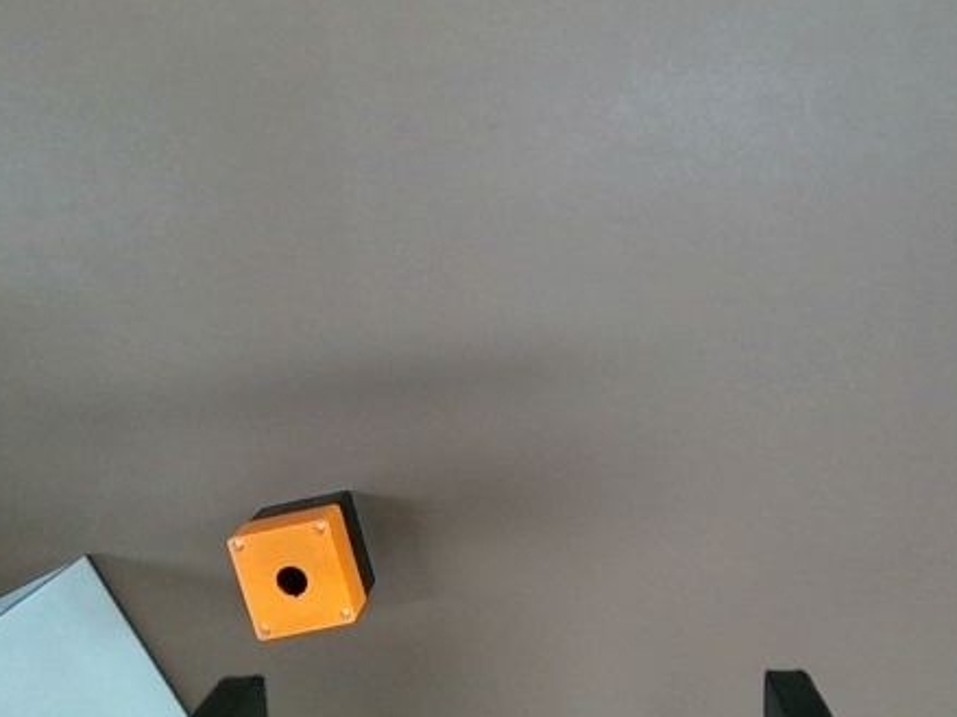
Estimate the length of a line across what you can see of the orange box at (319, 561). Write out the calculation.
Physical span ≈ 8.6 cm
Endpoints: (240, 583), (364, 550)
Apparent span = sqrt((364 - 240)^2 + (583 - 550)^2) = 128 px
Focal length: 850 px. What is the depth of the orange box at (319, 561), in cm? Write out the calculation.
Depth = focal length * physical span / apparent span = 850 * 8.6 / 128 = 57.1 cm
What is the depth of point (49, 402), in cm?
61.7
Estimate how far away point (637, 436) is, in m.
0.621
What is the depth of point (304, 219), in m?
0.591
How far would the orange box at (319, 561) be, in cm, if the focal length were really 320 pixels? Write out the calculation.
Depth = focal length * physical span / apparent span = 320 * 8.6 / 128 = 21.5 cm
